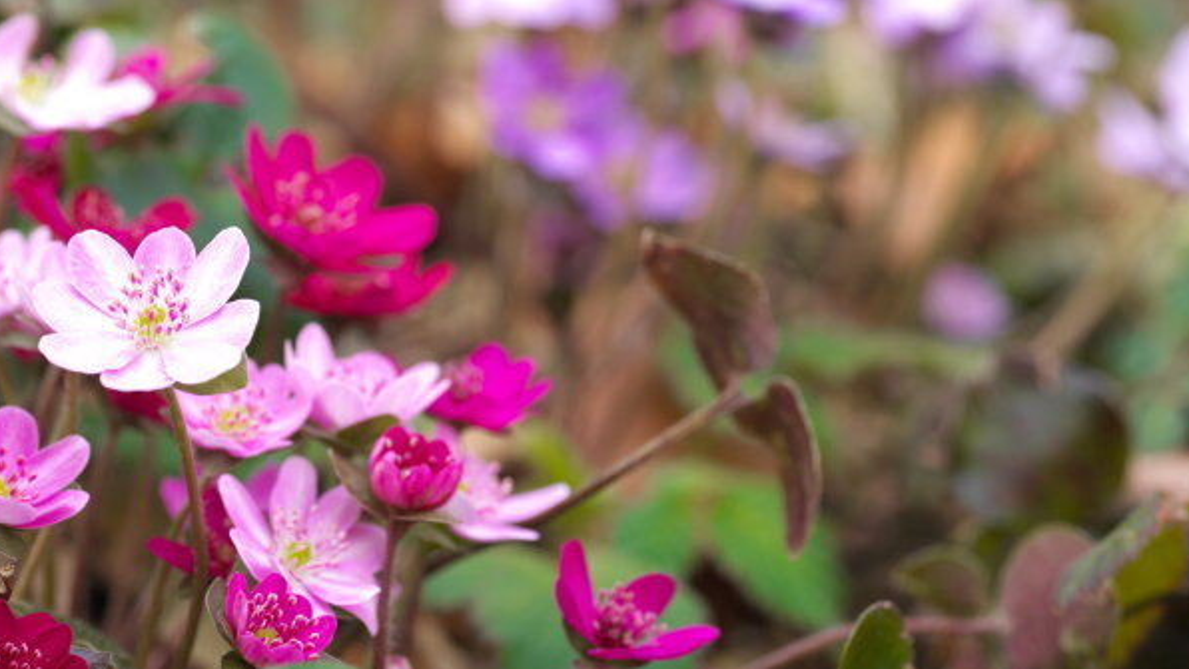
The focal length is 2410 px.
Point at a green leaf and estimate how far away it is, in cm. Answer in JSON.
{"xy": [791, 452], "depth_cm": 31.4}
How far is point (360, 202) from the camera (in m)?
0.303
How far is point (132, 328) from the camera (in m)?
0.265
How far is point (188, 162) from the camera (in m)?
0.361
